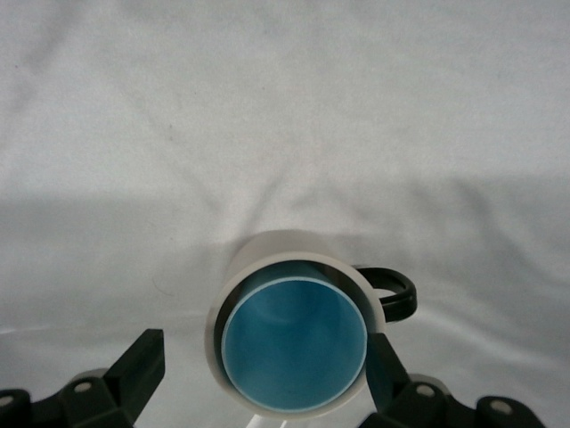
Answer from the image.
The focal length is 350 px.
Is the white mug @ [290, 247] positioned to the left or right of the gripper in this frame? Right, as far as I can tell.
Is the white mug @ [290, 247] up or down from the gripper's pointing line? It's up.
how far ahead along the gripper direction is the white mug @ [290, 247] Approx. 0.064 m.
